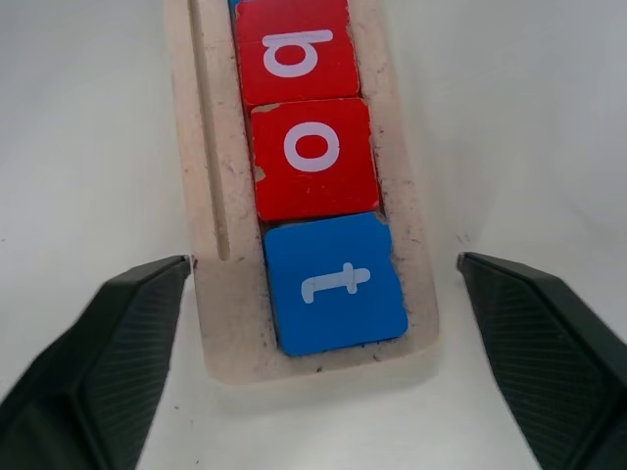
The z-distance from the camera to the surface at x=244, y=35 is 11.0 centimeters.
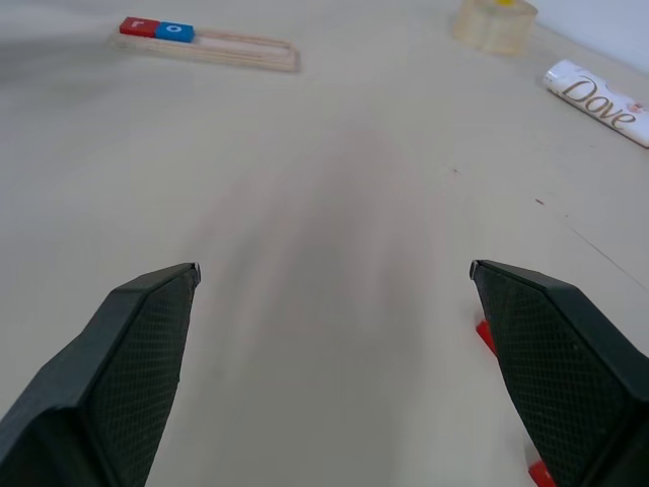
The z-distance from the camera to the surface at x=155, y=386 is 7.3 centimeters.
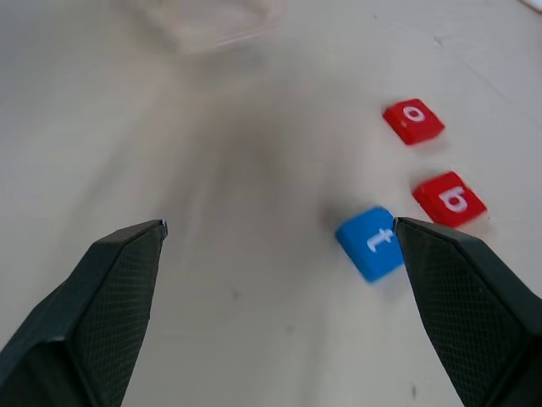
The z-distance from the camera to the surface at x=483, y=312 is 6.5 centimeters.
